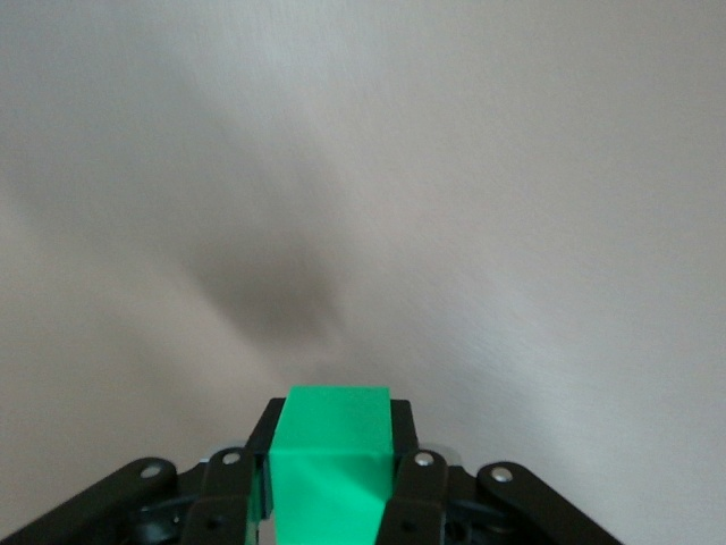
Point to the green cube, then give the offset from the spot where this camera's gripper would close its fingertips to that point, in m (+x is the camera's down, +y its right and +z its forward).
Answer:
(332,463), offset (-0.014, 0.002, -0.050)

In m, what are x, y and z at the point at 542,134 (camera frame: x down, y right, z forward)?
(-0.063, 0.077, 0.192)

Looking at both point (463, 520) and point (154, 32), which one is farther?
point (154, 32)

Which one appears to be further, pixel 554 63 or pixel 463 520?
pixel 554 63

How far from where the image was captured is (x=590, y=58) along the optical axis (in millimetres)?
186

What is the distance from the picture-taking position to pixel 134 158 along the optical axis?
0.627 feet

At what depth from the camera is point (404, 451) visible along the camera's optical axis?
0.407 ft

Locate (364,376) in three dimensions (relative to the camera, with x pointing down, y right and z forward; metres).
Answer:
(0.048, -0.001, 0.215)

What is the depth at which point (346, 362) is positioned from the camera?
0.699ft

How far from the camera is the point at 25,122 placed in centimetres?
18.7

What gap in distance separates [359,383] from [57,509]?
13.5 cm

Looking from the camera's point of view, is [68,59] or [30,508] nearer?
[68,59]

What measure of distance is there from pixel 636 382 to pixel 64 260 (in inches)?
10.97

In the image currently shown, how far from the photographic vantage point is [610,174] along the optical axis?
196 mm

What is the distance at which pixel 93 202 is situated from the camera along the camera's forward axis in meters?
0.20

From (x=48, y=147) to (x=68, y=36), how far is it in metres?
0.05

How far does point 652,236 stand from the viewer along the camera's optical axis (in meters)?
0.20

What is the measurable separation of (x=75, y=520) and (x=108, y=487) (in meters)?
0.01
